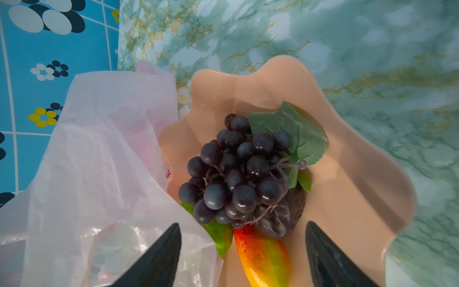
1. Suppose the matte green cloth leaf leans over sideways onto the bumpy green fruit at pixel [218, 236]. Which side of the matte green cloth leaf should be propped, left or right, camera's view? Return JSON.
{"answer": "left"}
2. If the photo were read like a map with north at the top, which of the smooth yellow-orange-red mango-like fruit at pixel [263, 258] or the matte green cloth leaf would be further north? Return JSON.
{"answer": "the matte green cloth leaf"}
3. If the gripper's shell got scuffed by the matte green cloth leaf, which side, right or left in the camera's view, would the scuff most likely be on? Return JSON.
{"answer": "right"}
